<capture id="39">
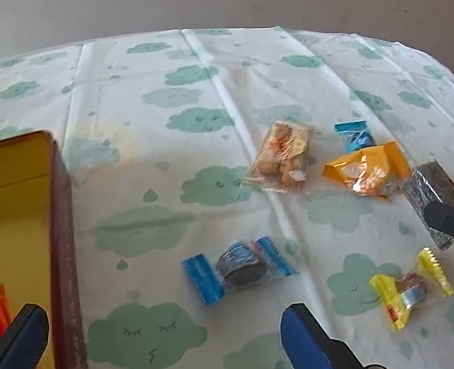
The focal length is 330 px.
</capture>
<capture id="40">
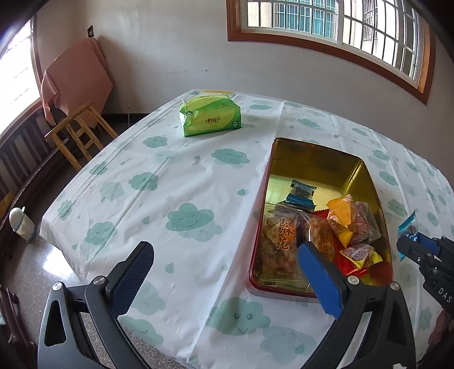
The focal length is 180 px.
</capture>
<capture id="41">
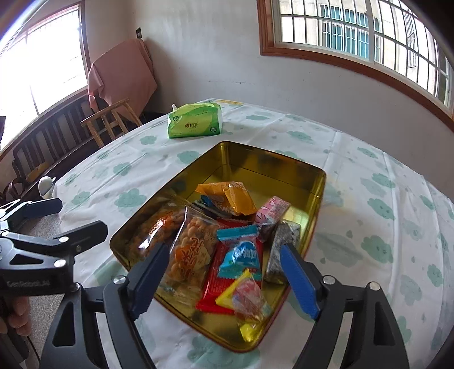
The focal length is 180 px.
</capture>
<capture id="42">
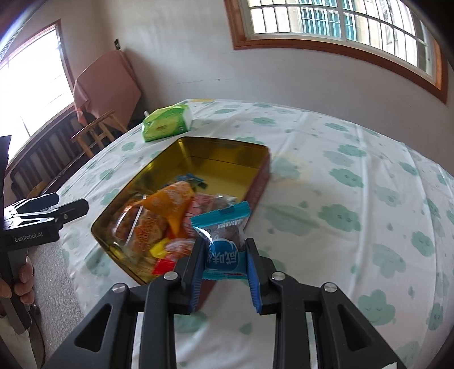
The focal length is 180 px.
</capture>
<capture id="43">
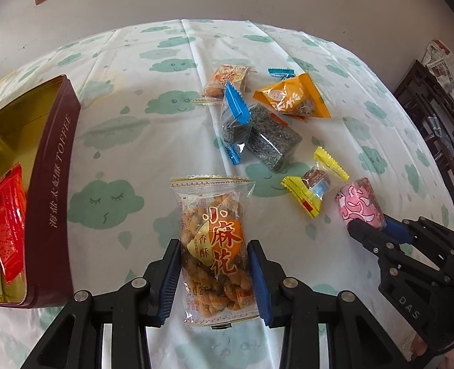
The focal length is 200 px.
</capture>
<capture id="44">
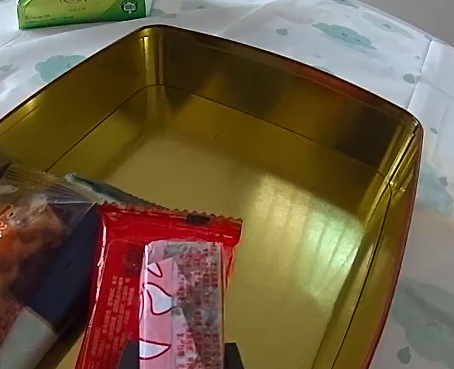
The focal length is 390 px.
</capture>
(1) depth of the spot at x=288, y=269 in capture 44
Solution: 7.0in
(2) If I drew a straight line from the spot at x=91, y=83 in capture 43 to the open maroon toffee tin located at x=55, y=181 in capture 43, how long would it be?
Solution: 7.2in
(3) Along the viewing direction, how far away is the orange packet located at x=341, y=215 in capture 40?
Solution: 6.0in
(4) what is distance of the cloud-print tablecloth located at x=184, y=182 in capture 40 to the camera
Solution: 11.2in
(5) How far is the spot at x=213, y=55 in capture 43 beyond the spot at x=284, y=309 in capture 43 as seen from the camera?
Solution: 8.2in
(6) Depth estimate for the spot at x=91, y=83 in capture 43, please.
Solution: 8.4in
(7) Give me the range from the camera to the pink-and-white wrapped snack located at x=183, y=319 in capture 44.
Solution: 4.0in
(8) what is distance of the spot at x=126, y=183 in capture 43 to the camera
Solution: 6.0in
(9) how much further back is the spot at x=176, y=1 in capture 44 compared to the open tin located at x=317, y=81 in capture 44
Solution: 7.3in
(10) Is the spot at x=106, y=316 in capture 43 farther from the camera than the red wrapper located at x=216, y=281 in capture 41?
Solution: No
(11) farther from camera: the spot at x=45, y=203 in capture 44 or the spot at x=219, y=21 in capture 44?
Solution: The spot at x=219, y=21 in capture 44
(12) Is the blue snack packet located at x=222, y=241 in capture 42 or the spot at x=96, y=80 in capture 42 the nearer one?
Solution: The blue snack packet located at x=222, y=241 in capture 42
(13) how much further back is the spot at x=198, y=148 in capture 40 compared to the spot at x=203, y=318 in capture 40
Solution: 7.5in
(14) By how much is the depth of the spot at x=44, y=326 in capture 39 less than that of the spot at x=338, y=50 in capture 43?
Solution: 13.9in
